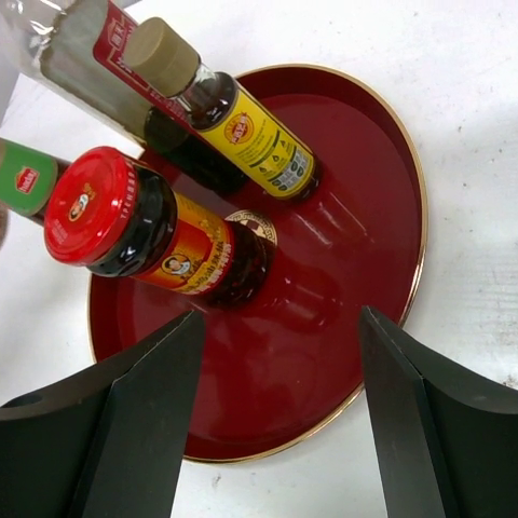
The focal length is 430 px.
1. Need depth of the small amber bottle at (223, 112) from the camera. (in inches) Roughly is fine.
9 in
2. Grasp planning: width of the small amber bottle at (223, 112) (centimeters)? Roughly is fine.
3 cm
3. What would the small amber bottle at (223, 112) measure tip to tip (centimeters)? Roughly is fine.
15 cm
